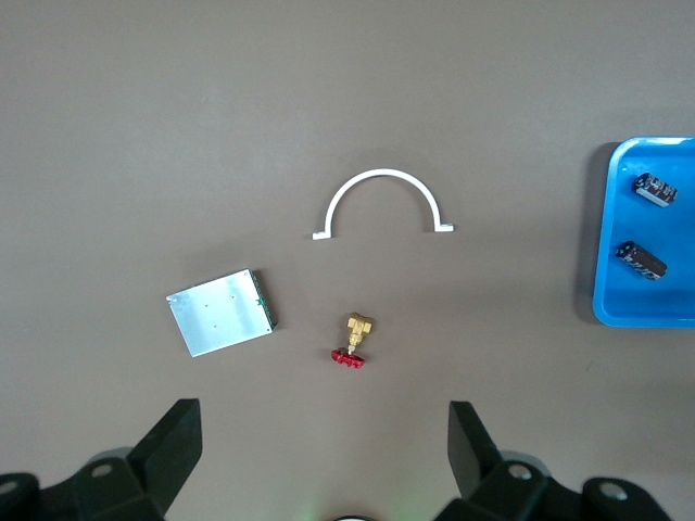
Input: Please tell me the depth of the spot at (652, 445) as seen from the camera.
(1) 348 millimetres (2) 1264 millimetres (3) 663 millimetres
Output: (3) 663 millimetres
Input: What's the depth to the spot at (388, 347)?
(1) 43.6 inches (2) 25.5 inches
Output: (2) 25.5 inches
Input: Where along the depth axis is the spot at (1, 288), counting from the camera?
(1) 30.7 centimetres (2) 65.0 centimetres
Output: (2) 65.0 centimetres
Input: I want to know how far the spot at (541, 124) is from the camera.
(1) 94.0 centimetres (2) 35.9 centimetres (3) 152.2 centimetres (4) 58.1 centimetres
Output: (4) 58.1 centimetres
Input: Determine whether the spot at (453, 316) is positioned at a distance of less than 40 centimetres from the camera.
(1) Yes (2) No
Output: (2) No
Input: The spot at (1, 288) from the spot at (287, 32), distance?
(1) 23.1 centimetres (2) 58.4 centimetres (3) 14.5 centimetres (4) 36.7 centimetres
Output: (2) 58.4 centimetres
